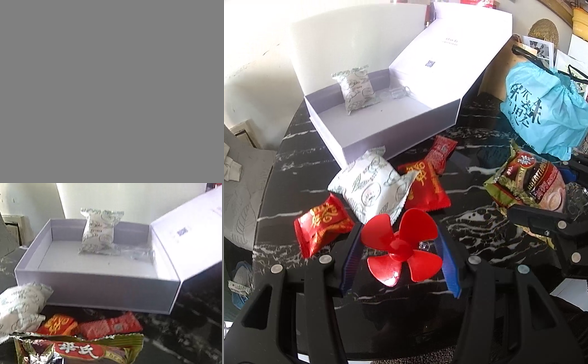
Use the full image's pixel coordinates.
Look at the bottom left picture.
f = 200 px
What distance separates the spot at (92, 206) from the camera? 0.493 m
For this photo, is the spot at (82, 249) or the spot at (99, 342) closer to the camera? the spot at (99, 342)
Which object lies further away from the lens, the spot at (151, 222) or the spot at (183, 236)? the spot at (151, 222)
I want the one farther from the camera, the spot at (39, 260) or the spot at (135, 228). the spot at (135, 228)
